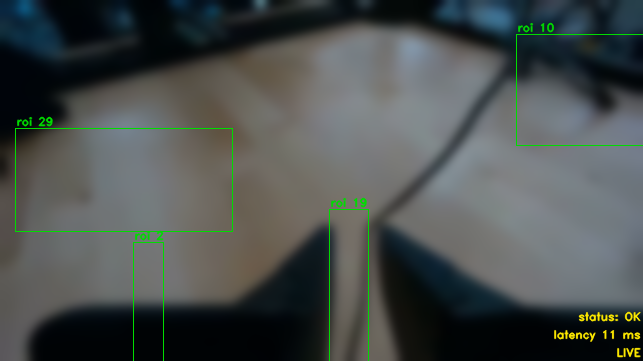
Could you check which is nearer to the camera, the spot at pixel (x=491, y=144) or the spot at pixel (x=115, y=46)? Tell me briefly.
That would be the spot at pixel (x=491, y=144).
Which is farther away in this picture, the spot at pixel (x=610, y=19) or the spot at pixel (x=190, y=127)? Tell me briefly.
Farther: the spot at pixel (x=610, y=19)
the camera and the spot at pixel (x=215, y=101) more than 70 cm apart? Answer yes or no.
no
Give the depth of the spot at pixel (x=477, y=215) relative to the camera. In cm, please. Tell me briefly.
I'd say 21 cm.
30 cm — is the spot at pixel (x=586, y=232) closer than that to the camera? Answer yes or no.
yes
